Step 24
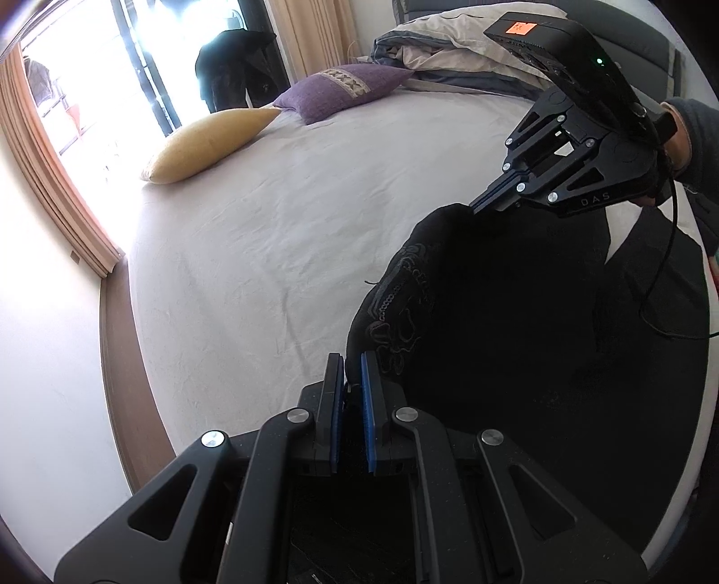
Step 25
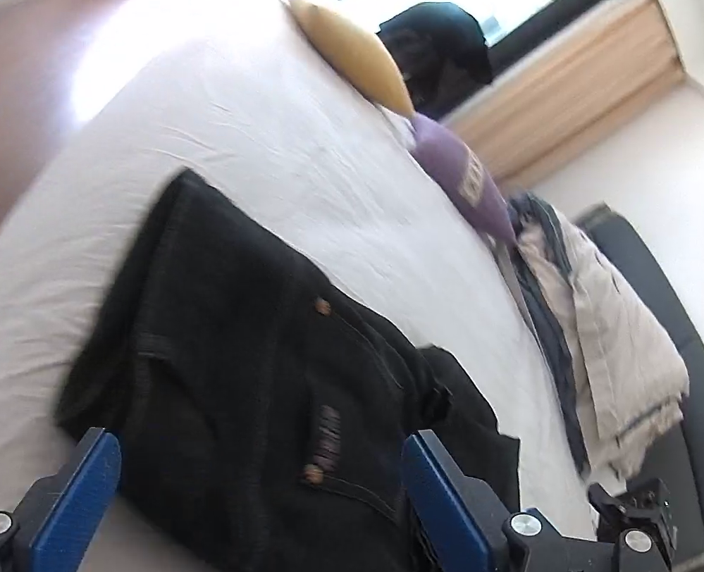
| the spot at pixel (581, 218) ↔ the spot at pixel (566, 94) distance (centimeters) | 87.5 |
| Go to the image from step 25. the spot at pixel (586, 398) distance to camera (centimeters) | 129.4 |
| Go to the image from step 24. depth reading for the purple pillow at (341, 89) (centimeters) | 83.7 |
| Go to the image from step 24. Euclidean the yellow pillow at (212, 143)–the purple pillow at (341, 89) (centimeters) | 52.1 |
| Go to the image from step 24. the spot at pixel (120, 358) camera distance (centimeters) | 116.9 |
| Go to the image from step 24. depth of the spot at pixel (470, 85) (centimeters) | 85.5 |
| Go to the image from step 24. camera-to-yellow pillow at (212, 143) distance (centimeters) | 70.4 |
